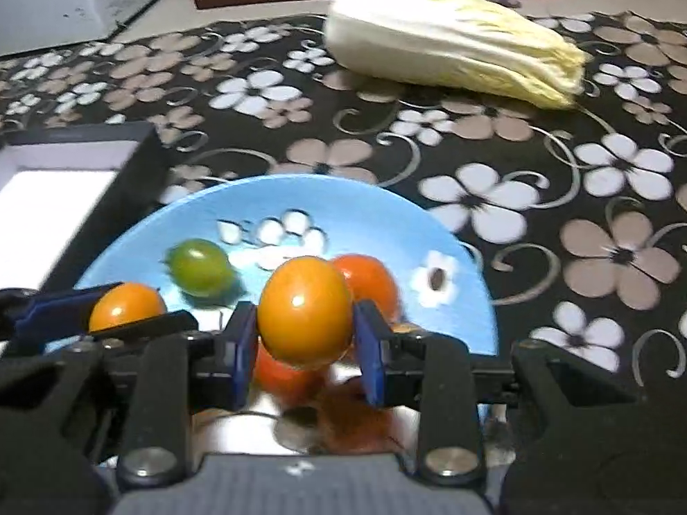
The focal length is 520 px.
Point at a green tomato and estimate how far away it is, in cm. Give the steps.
Pixel: (199, 266)
Edges: (184, 241), (216, 297)
Size in the image = sqrt((216 - 184)**2 + (297 - 241)**2) = 64 px
Real size ~ 3.3 cm
Distance = focal length * real size / size in the image = 520 * 3.3 / 64 = 26.8 cm
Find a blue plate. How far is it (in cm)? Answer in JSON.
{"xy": [268, 220], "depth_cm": 29.0}
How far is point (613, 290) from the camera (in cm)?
22.9
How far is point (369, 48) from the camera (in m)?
0.38
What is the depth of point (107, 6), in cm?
184.8
